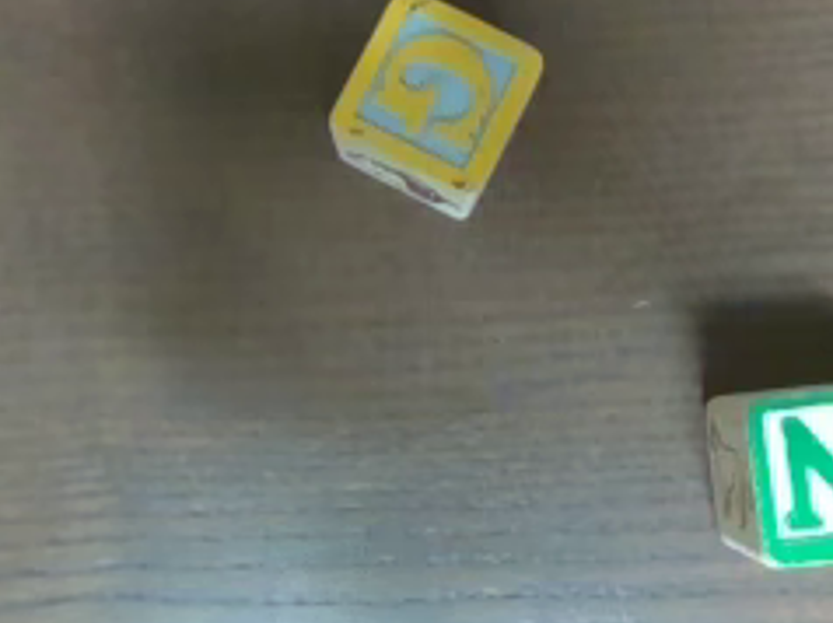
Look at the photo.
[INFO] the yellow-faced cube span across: 30 mm
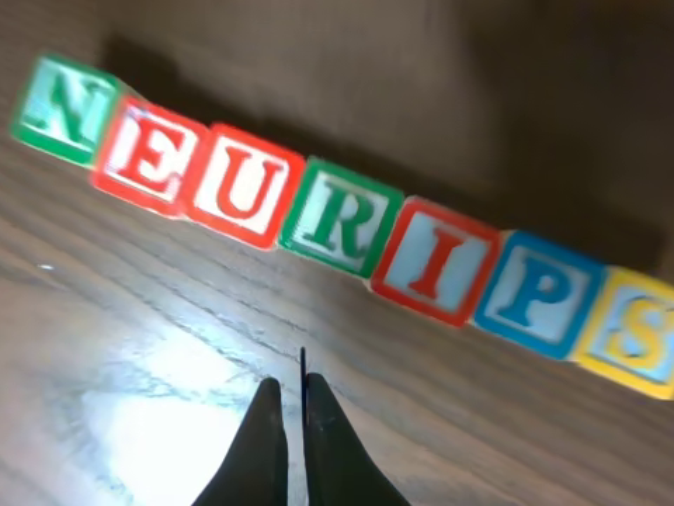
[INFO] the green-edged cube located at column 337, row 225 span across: 29 mm
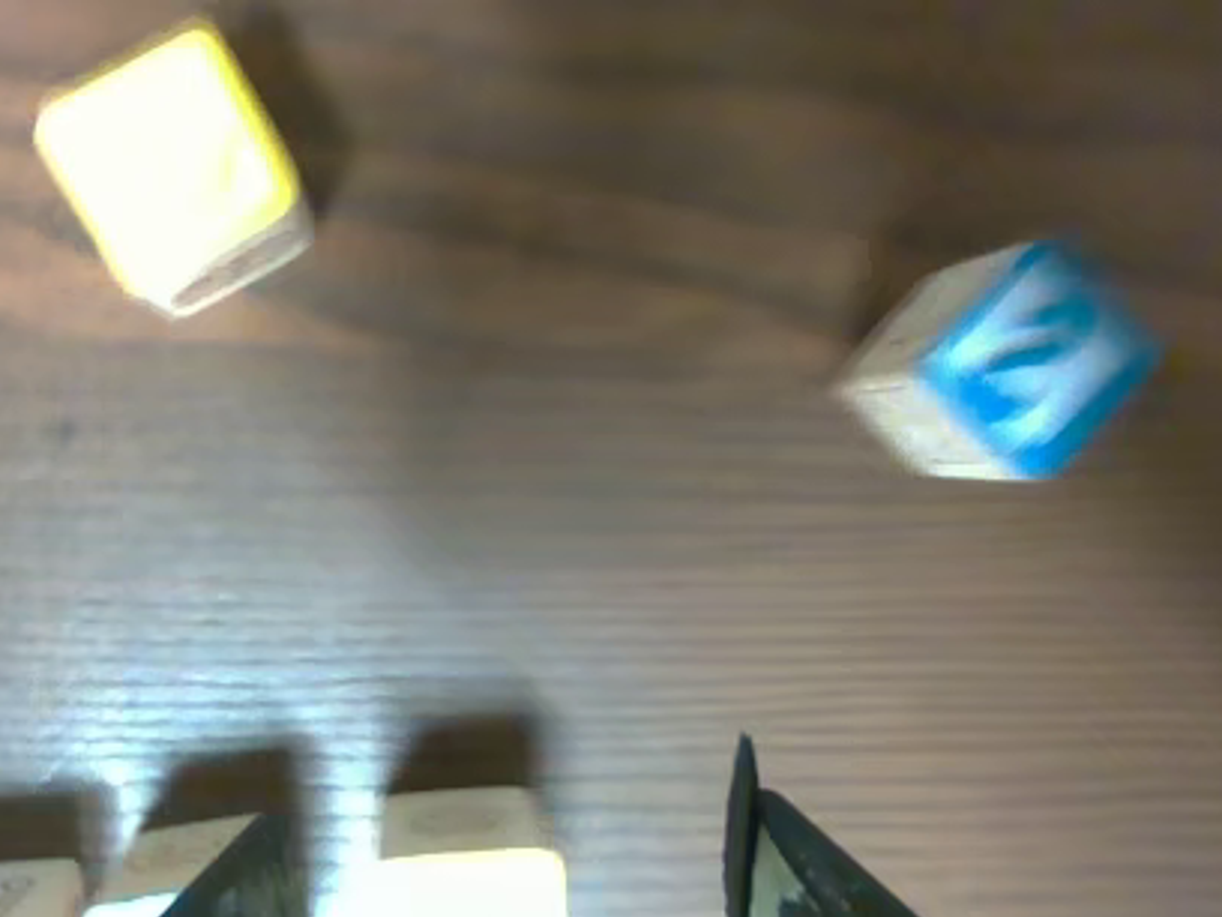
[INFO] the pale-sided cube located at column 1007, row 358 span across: 44 mm
